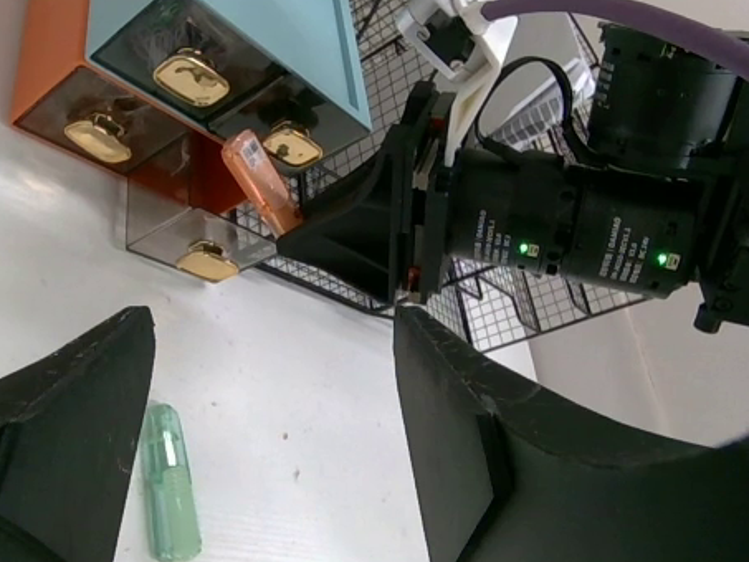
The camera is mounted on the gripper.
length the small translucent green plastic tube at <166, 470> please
Probably 8.4 cm.
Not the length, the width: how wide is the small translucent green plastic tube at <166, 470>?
Somewhere near 2.5 cm.
